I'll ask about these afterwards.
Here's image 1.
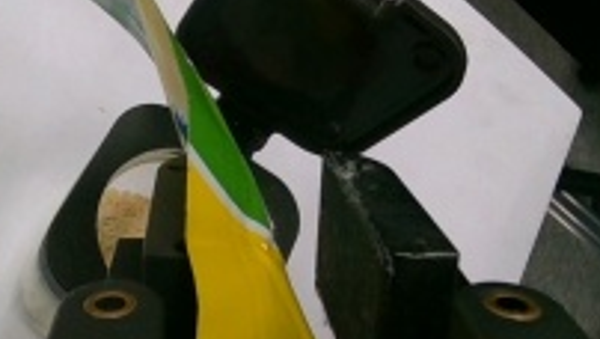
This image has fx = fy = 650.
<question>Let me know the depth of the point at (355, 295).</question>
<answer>About 3.6 inches.</answer>
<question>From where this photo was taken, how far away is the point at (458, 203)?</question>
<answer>About 15.1 inches.</answer>
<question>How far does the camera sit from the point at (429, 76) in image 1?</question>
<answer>About 7.4 inches.</answer>
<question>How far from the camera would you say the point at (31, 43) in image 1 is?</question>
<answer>About 11.2 inches.</answer>
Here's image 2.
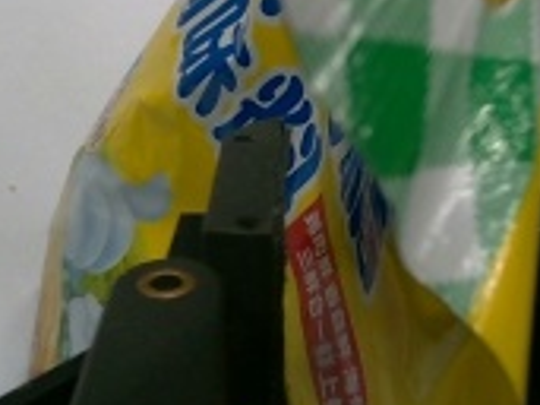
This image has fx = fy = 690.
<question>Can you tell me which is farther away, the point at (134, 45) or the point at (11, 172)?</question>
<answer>The point at (134, 45).</answer>
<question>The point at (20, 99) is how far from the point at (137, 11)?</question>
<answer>About 2.6 inches.</answer>
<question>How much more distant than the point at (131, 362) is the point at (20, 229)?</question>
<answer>About 6.2 inches.</answer>
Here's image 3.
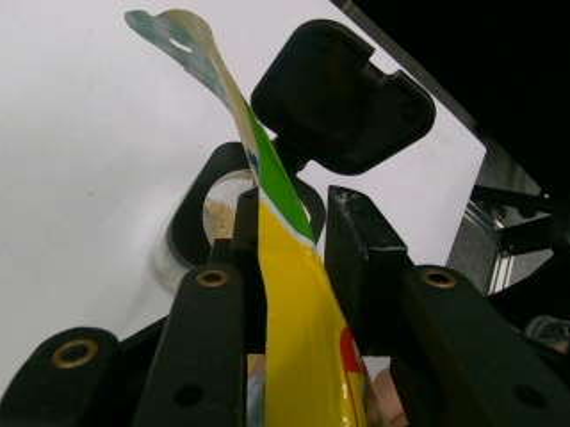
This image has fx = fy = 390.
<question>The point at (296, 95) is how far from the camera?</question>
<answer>About 7.2 inches.</answer>
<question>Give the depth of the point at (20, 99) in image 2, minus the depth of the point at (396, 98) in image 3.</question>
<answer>3.1 inches.</answer>
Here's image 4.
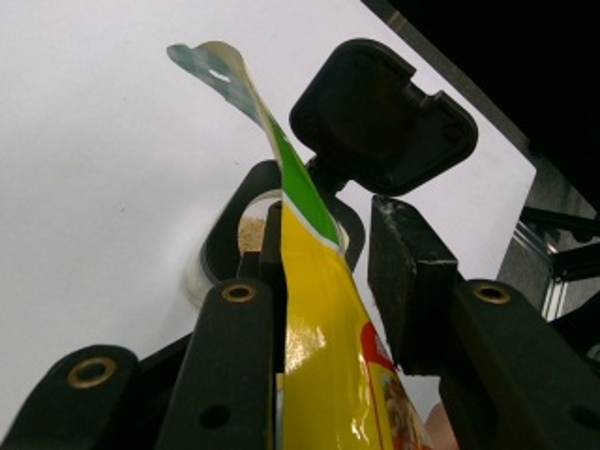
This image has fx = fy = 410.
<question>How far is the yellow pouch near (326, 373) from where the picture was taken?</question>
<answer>About 2.9 inches.</answer>
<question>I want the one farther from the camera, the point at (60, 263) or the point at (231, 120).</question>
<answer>The point at (231, 120).</answer>
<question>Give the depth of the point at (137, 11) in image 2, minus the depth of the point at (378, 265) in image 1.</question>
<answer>7.9 inches.</answer>
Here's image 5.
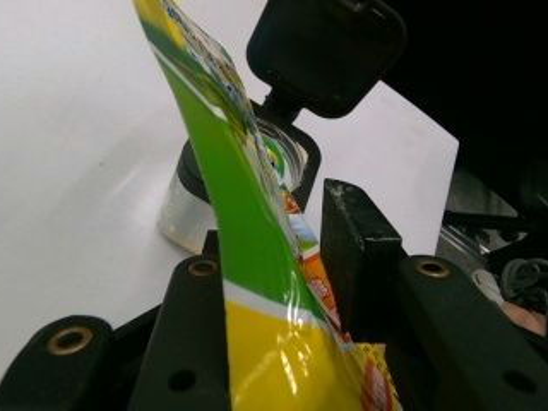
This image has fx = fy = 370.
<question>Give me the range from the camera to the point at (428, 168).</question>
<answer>About 16.3 inches.</answer>
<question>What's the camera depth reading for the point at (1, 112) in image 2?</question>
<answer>About 9.4 inches.</answer>
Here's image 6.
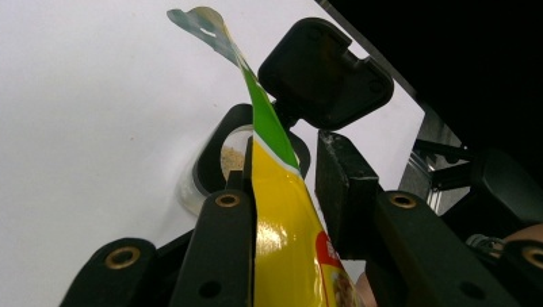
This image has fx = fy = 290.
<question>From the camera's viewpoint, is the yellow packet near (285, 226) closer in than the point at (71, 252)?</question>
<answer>Yes.</answer>
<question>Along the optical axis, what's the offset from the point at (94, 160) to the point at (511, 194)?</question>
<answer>About 5.7 inches.</answer>
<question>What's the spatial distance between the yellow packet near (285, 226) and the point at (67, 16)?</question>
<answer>About 11.3 inches.</answer>
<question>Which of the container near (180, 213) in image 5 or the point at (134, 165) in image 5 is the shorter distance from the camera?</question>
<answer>The container near (180, 213) in image 5.</answer>
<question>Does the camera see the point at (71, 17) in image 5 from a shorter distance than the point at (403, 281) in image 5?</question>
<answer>No.</answer>
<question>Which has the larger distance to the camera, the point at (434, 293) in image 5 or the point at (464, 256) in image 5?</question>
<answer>The point at (464, 256) in image 5.</answer>
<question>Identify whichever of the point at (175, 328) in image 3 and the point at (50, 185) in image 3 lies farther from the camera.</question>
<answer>The point at (50, 185) in image 3.</answer>
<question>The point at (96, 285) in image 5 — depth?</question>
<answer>About 8.5 inches.</answer>
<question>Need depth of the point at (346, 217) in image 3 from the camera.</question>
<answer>About 3.6 inches.</answer>
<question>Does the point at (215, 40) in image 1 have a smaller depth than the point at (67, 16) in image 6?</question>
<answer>Yes.</answer>
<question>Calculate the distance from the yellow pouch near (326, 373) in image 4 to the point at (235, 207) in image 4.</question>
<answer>About 5.4 inches.</answer>
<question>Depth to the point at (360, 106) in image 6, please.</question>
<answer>About 7.4 inches.</answer>
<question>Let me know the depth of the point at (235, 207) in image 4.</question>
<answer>About 7.9 inches.</answer>
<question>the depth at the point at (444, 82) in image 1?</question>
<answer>About 7.4 inches.</answer>
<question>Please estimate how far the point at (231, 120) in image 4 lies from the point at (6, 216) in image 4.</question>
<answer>About 6.2 inches.</answer>
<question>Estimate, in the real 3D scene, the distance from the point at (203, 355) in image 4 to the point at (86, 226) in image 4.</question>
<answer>About 8.6 inches.</answer>
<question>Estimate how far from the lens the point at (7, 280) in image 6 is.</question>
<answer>About 7.4 inches.</answer>
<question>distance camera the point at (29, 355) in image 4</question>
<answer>About 8.4 inches.</answer>
